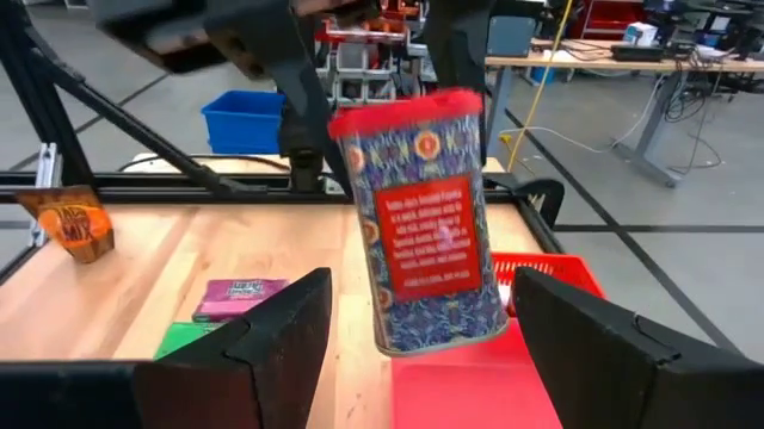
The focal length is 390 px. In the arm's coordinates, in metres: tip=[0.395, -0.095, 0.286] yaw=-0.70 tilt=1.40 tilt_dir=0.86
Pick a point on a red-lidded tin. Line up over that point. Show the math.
Red-lidded tin: at (429, 221)
Where the gripper would land: (413, 337)
Gap right in the image ≈ 0.003 m
Gap up in the image ≈ 0.015 m
Image right, in the arm's axes = (cos(yaw), sin(yaw)) = (cos(-0.70), sin(-0.70)) = (0.765, -0.644)
Image up, in the arm's axes = (-sin(yaw), cos(yaw)) = (0.644, 0.765)
Move = gap right × image right + gap up × image up = 0.003 × (0.765, -0.644) + 0.015 × (0.644, 0.765) = (0.012, 0.010) m
Goal = tip + move = (0.395, -0.095) + (0.012, 0.010) = (0.407, -0.085) m
Length of the move = √(0.012² + 0.010²) = 0.016 m
Lined up before moving (within 0.02 m)? 0.016 < 0.02, so yes
